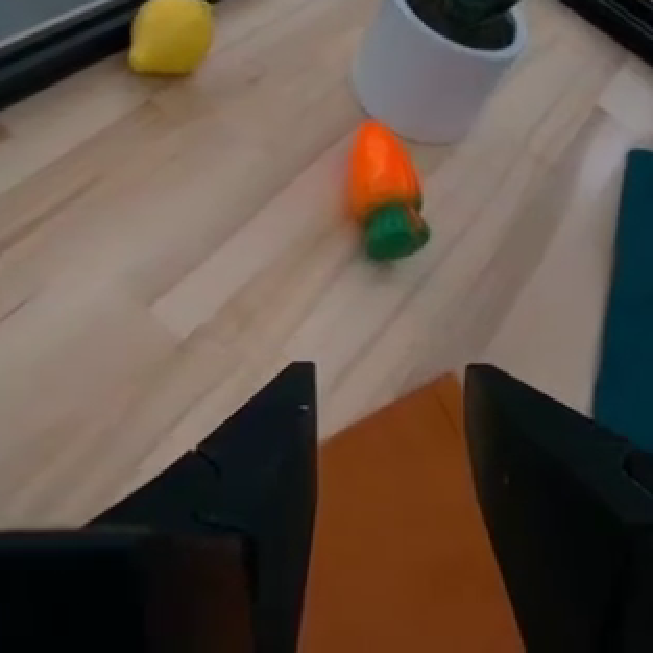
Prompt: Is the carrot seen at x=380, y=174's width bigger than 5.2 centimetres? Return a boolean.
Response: false

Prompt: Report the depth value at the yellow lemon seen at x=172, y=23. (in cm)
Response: 38.1 centimetres

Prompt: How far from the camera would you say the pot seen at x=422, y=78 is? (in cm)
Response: 41.2 centimetres

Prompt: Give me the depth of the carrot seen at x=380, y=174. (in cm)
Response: 37.3 centimetres

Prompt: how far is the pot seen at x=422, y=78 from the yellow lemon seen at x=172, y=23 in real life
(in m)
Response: 0.150 metres

